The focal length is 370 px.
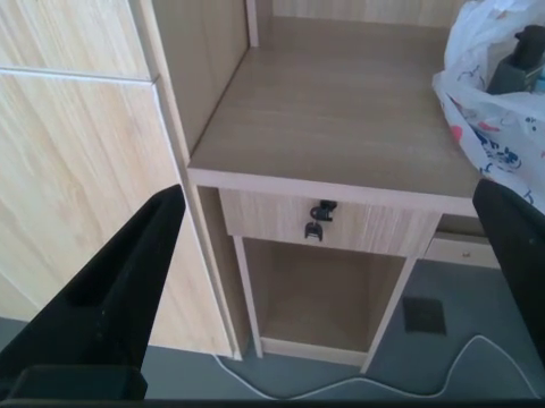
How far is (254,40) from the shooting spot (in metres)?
0.65

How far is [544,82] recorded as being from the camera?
47.6 cm

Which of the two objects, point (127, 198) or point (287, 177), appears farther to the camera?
point (127, 198)

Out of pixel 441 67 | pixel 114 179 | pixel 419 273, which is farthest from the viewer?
pixel 419 273

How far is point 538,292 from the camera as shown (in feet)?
0.30

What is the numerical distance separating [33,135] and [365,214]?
1.390 feet

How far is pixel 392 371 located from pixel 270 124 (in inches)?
29.99

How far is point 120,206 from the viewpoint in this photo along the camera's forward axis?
54.5cm

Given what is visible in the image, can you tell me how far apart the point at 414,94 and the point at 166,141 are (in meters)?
0.37

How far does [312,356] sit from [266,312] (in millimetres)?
176

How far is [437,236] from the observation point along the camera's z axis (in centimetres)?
51.1

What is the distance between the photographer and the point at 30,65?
39.9 centimetres

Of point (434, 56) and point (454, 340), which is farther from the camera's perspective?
point (454, 340)

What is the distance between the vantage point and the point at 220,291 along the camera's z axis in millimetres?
710

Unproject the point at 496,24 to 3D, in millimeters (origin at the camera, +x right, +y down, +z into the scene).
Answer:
(284, -228, 461)

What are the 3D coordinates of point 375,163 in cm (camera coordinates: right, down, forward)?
(13.1, -5.1, 47.0)

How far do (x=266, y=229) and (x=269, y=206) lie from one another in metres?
0.05

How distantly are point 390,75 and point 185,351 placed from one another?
825mm

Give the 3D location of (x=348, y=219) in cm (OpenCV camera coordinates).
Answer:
(10.2, 2.1, 49.7)

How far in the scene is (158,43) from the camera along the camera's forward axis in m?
0.37

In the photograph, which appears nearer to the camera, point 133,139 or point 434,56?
point 133,139

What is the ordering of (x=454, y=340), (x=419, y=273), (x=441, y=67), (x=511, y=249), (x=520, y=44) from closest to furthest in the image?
(x=511, y=249)
(x=520, y=44)
(x=441, y=67)
(x=454, y=340)
(x=419, y=273)

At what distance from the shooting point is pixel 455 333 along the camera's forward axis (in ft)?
3.29
